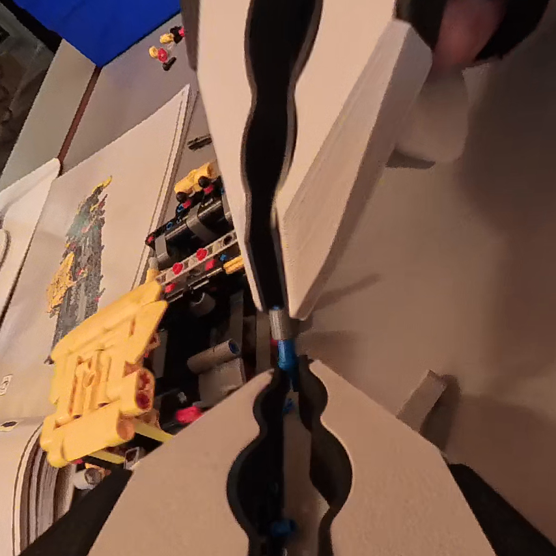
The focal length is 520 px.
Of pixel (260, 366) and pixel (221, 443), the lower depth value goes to pixel (221, 443).
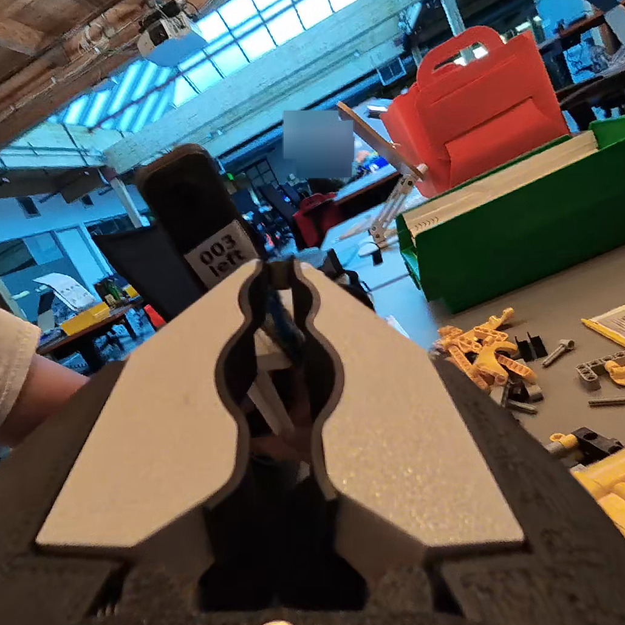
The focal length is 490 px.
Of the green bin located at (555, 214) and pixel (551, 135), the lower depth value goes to the green bin located at (555, 214).
